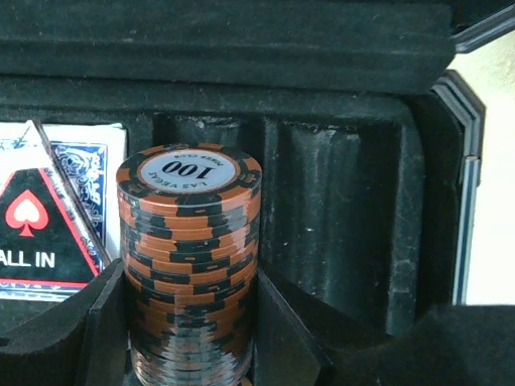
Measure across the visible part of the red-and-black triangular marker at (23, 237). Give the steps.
Real size ~ 4.1 cm
Endpoints: (21, 283), (27, 169)
Apparent size = sqrt((27 - 21)**2 + (283 - 169)**2) = 114 px
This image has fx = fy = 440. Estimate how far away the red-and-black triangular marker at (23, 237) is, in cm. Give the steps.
Depth = focal length * real size / apparent size = 440 * 4.1 / 114 = 15.8 cm
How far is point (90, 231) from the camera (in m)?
0.15
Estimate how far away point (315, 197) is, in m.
0.18
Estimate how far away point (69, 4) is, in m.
0.12
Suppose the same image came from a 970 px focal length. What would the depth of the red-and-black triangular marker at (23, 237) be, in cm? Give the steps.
Depth = focal length * real size / apparent size = 970 * 4.1 / 114 = 34.9 cm
